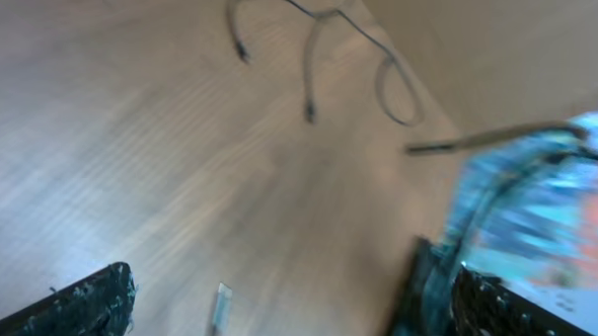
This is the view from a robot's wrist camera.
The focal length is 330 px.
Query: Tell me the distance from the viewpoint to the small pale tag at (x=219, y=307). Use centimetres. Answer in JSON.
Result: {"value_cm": 37.9}
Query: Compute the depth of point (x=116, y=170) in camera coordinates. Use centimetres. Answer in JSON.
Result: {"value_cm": 36.1}
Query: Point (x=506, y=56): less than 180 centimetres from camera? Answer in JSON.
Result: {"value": true}
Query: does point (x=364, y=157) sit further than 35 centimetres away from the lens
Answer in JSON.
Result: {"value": true}
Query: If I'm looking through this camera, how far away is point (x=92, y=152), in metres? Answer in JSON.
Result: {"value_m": 0.353}
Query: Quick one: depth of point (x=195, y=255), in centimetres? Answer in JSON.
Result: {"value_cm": 38.2}
